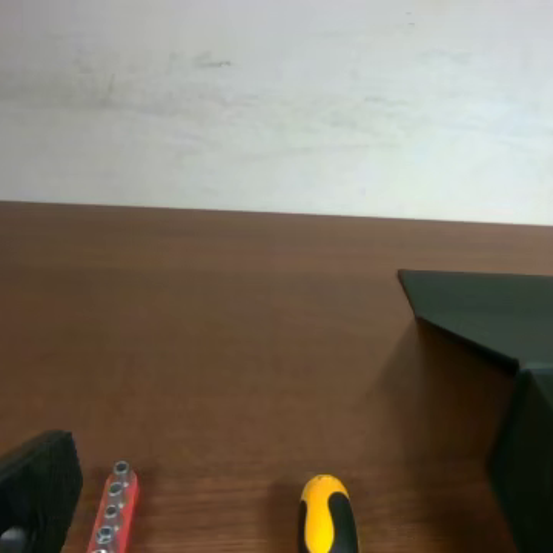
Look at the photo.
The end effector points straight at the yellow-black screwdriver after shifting 0.005 m right and 0.137 m down.
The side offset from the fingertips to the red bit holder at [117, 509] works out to 0.100 m left.
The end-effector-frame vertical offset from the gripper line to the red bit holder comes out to 0.142 m down.
